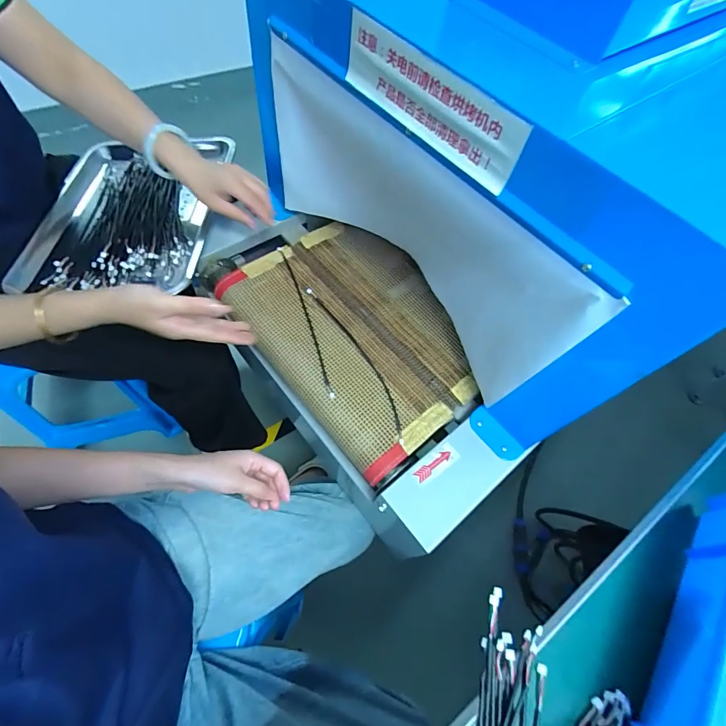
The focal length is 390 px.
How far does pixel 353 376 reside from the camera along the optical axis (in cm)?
55.5

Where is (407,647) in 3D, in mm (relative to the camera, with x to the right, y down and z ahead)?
(118, 763, 1043)

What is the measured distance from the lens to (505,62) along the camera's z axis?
1.327 feet

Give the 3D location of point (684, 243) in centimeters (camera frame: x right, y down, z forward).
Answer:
(21.4, -7.9, 26.0)

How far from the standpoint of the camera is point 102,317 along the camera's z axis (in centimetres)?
44.4

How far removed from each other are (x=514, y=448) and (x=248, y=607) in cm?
41.5

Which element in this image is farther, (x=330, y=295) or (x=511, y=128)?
(x=330, y=295)

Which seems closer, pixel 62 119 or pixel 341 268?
pixel 341 268

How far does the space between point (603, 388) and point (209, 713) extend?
539mm

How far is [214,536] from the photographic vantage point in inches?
20.34

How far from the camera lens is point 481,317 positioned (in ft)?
1.70

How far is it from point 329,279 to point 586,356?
1.324ft

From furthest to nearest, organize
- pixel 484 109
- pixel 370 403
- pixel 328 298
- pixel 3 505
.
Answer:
pixel 328 298 → pixel 370 403 → pixel 484 109 → pixel 3 505

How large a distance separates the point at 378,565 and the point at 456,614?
0.27 metres

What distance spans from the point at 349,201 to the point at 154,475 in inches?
17.78

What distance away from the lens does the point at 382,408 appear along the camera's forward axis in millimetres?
534

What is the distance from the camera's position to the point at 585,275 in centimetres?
32.1

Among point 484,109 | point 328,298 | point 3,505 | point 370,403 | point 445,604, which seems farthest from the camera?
point 445,604

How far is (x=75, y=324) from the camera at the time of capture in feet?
1.46

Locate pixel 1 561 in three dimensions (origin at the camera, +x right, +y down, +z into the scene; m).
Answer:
(-0.218, 0.120, 0.235)

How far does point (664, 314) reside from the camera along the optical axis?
29.3 centimetres

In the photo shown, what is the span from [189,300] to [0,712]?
1.145 feet

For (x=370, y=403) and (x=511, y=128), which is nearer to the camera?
(x=511, y=128)
